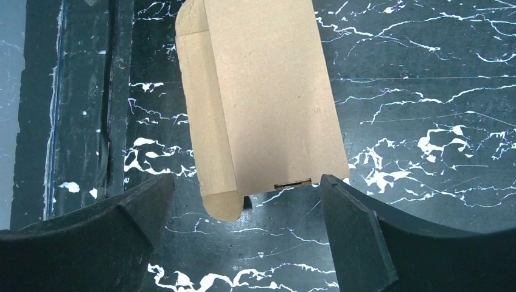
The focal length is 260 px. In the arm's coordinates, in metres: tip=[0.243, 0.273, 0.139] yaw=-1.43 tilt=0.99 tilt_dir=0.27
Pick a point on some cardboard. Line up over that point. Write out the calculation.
Cardboard: pixel (268, 144)
Going straight down, the gripper lands at: (262, 178)
Offset right in the picture ≈ 0.005 m
Offset up in the picture ≈ 0.028 m
Picture right, in the arm's axes = (cos(yaw), sin(yaw)) = (cos(-1.43), sin(-1.43)) = (0.140, -0.990)
Picture up, in the arm's axes = (-sin(yaw), cos(yaw)) = (0.990, 0.140)
Move = offset right × picture right + offset up × picture up = 0.005 × (0.140, -0.990) + 0.028 × (0.990, 0.140) = (0.028, -0.001) m
Target = tip + move = (0.243, 0.273) + (0.028, -0.001) = (0.271, 0.272) m
Distance to move = √(0.028² + (-0.001)²) = 0.028 m
Lined up before moving (within 0.02 m)? 0.028 ≥ 0.02, so no
